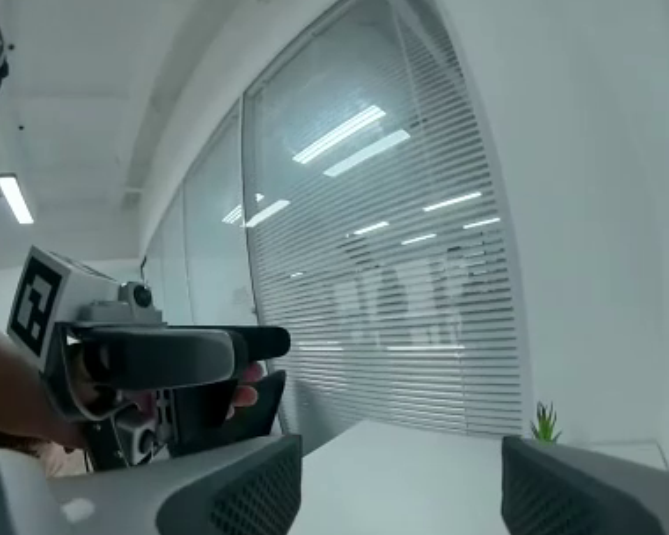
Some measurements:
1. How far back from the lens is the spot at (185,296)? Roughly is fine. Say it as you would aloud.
Two thousand one hundred ninety-three millimetres.
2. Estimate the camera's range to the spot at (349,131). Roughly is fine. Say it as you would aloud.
Eight hundred seventy-three millimetres.
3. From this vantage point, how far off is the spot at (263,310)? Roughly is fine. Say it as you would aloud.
One thousand two hundred sixty-one millimetres.
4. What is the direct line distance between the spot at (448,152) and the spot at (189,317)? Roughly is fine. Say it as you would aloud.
Two thousand two hundred fifty-six millimetres.
